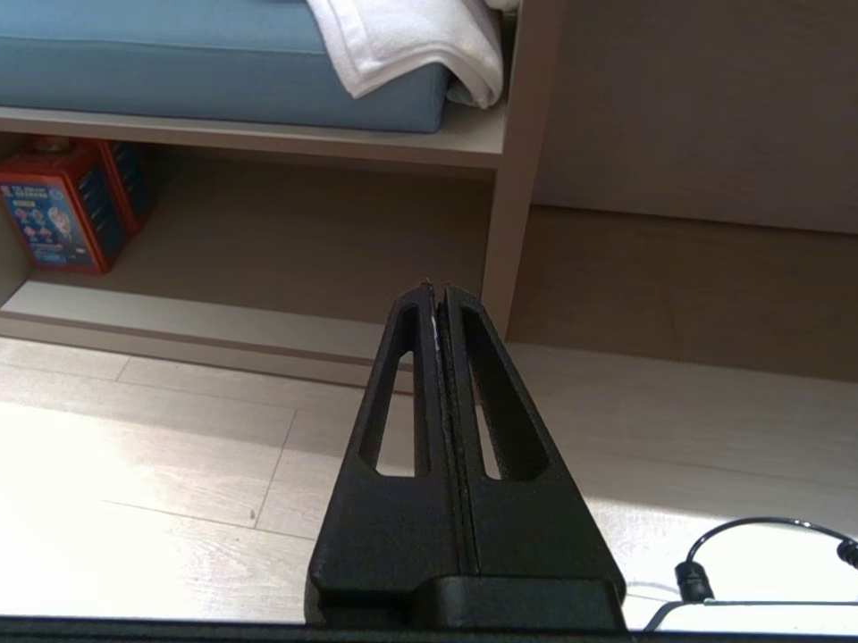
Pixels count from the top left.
**Question:** the red box at 51,184, width
(Unit: cm)
**Answer:** 16.1 cm

**Question:** Of the red box at 51,184 and the blue cushion, which is a longer way from the camera?
**Answer:** the red box

